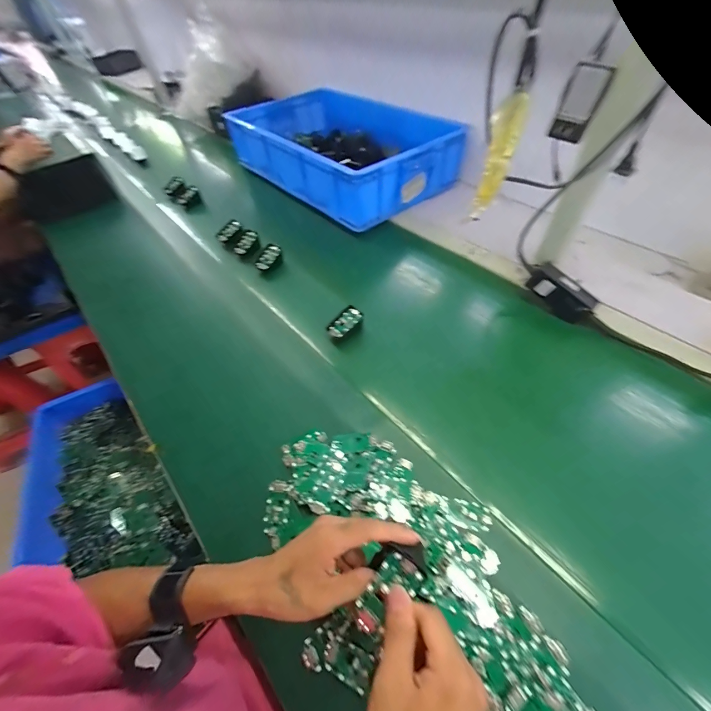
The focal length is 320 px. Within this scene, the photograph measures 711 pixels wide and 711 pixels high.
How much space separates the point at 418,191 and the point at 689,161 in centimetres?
52.3

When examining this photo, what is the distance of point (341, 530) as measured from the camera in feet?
0.900

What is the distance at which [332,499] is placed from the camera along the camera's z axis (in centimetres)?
41.1

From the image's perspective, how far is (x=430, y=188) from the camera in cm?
88.1

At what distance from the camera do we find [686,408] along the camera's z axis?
56.3cm

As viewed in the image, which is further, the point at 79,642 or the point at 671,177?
the point at 671,177

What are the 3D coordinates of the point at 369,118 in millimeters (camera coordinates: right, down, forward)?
(55, -952, 1278)

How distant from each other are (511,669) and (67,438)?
1106 mm

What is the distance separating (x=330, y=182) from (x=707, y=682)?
3.864 feet

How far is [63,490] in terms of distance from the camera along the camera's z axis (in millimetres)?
786

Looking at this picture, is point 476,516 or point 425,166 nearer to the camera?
point 476,516

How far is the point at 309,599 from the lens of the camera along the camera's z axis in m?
0.264

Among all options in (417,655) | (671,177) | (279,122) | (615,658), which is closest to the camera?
(417,655)

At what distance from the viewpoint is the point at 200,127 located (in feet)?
4.473

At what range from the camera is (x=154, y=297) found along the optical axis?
0.755m

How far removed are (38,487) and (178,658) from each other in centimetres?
83.6

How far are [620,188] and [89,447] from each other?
1352 mm

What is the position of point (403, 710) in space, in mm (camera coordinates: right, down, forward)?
(30, 227, 204)

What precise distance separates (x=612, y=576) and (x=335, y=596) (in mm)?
738

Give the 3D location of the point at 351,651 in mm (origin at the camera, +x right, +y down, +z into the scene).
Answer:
(-4, 315, 339)

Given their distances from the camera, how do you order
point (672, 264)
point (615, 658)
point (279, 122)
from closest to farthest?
1. point (615, 658)
2. point (672, 264)
3. point (279, 122)

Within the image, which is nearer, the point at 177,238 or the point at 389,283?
the point at 389,283

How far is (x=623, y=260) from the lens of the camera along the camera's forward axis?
0.693 m
